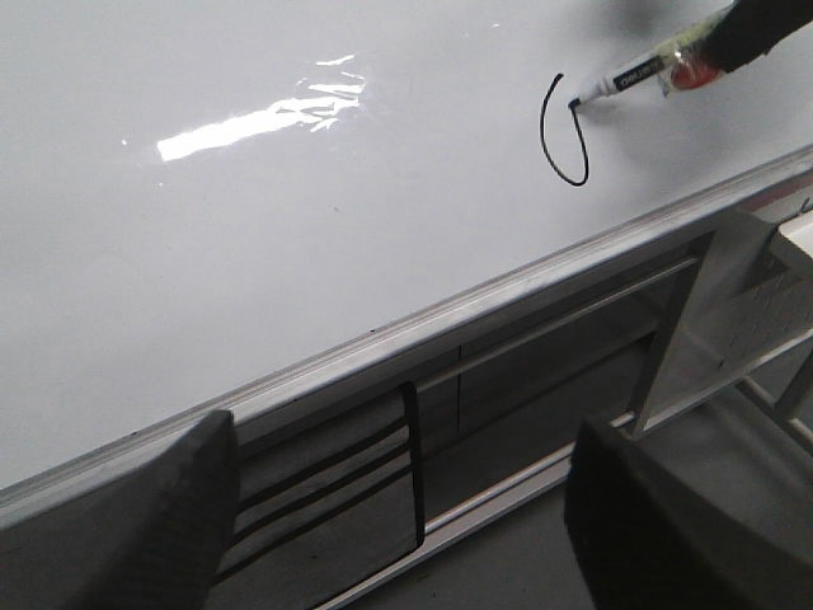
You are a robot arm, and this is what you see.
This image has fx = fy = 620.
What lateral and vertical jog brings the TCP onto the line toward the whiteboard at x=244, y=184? 8.1 centimetres left and 0.4 centimetres up, roughly.
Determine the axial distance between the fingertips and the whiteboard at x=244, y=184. About 22.5 centimetres.
